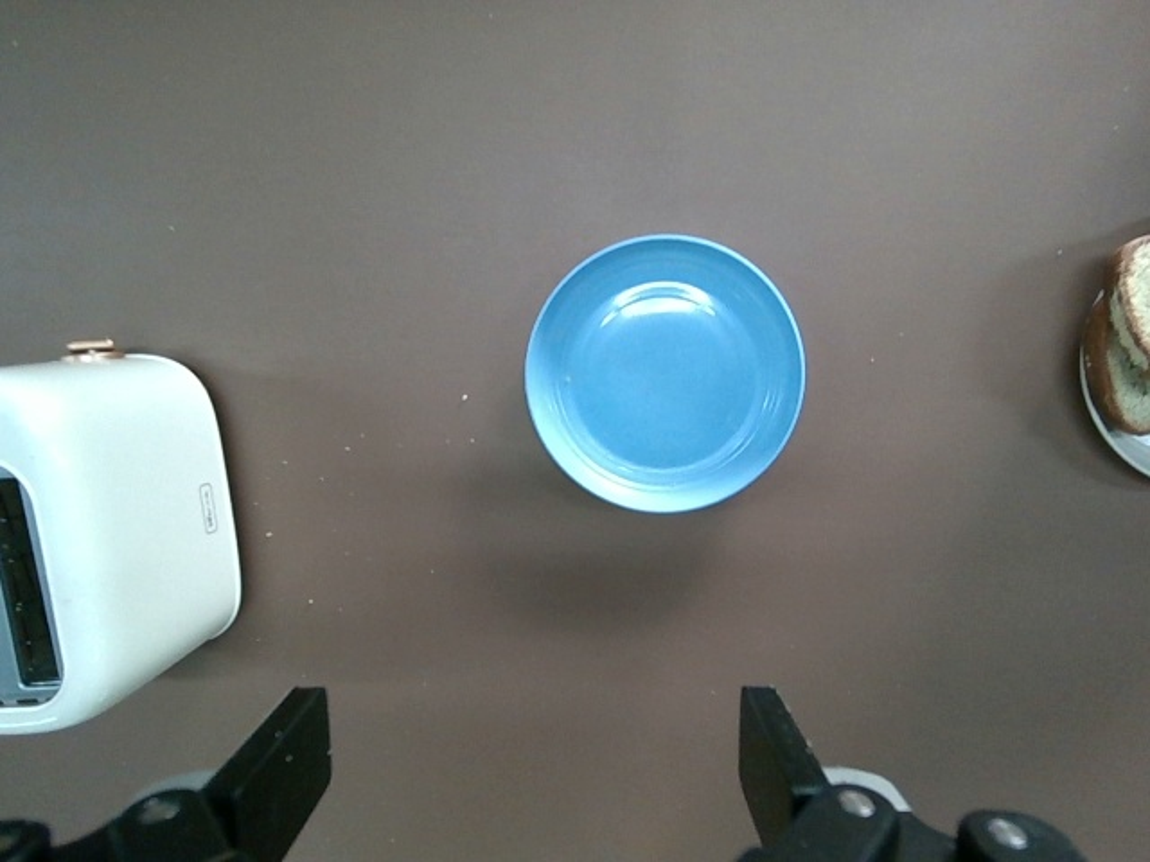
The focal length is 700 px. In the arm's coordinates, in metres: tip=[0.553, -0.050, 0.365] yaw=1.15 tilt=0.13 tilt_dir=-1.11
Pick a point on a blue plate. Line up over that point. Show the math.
Blue plate: pixel (669, 369)
Where the gripper would land: (606, 430)
Offset right in the picture ≈ 0.047 m
Offset up in the picture ≈ 0.045 m
Picture right, in the arm's axes = (cos(yaw), sin(yaw)) = (cos(1.15), sin(1.15)) = (0.408, 0.913)
Picture up, in the arm's axes = (-sin(yaw), cos(yaw)) = (-0.913, 0.408)
Move = offset right × picture right + offset up × picture up = 0.047 × (0.408, 0.913) + 0.045 × (-0.913, 0.408) = (-0.022, 0.061) m
Target = tip + move = (0.553, -0.050) + (-0.022, 0.061) = (0.531, 0.011) m
Length of the move = √((-0.022)² + 0.061²) = 0.065 m
Lined up already (within 0.02 m)? 0.065 ≥ 0.02, so no
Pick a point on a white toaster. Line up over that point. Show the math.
White toaster: pixel (117, 525)
Where the gripper would land: (606, 430)
Offset right in the picture ≈ -0.297 m
Offset up in the picture ≈ -0.034 m
Picture right, in the arm's axes = (cos(yaw), sin(yaw)) = (cos(1.15), sin(1.15)) = (0.408, 0.913)
Picture up, in the arm's axes = (-sin(yaw), cos(yaw)) = (-0.913, 0.408)
Move = offset right × picture right + offset up × picture up = -0.297 × (0.408, 0.913) + (-0.034) × (-0.913, 0.408) = (-0.090, -0.285) m
Target = tip + move = (0.553, -0.050) + (-0.090, -0.285) = (0.463, -0.335) m
Length of the move = √((-0.090)² + (-0.285)²) = 0.299 m
Lined up already (within 0.02 m)? 0.299 ≥ 0.02, so no
